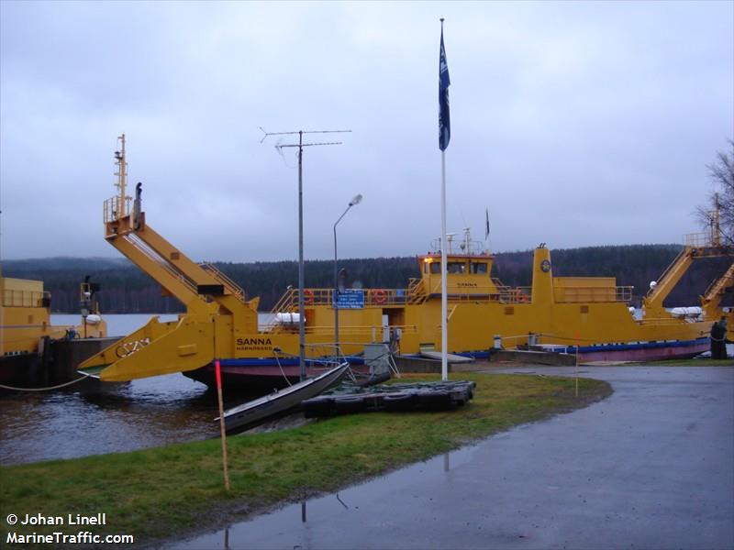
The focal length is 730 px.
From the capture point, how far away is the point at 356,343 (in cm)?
2795

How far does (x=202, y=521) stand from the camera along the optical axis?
23.5ft

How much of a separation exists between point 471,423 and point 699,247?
3105cm

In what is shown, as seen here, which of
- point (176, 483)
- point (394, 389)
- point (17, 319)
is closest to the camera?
point (176, 483)

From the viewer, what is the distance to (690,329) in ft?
127

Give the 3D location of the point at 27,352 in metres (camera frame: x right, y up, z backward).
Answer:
(-14.57, -3.32, -31.44)

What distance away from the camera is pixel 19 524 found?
6770 mm

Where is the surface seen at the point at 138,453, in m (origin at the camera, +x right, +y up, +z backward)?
(-3.20, -2.49, -10.24)

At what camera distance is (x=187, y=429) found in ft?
69.3

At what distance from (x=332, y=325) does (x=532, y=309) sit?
961cm

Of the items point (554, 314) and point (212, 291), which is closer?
point (212, 291)

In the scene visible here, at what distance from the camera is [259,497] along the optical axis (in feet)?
26.2

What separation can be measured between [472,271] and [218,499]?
25789mm

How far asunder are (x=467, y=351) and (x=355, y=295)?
8.03m

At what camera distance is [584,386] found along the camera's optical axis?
1773cm

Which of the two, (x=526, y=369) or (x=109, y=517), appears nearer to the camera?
(x=109, y=517)

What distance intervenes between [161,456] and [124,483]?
1.56 m

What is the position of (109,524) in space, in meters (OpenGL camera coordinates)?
(-2.41, -2.34, -6.86)

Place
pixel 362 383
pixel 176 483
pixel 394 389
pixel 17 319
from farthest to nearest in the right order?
pixel 17 319, pixel 362 383, pixel 394 389, pixel 176 483

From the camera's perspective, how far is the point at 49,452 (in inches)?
693

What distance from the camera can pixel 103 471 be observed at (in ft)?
29.1

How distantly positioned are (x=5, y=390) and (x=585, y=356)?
24296mm
